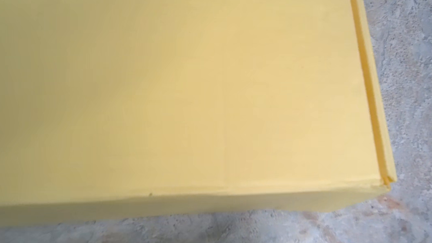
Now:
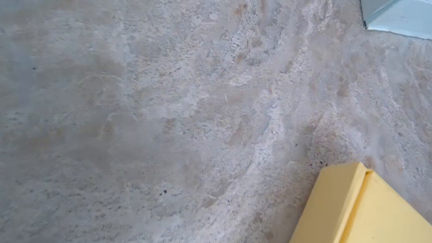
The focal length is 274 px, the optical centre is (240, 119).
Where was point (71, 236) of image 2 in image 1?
out of view
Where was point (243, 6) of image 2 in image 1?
out of view
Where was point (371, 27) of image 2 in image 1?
out of view
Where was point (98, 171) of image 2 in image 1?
out of view
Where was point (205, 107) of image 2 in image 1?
out of view
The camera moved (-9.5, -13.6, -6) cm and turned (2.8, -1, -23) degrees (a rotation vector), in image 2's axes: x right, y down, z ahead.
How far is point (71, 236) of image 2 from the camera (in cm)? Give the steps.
Same point in image 1: out of view, so can't triangulate
Estimated depth ≈ 14.0 cm
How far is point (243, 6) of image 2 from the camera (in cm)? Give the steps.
Same point in image 1: out of view, so can't triangulate
Estimated depth ≈ 20.0 cm
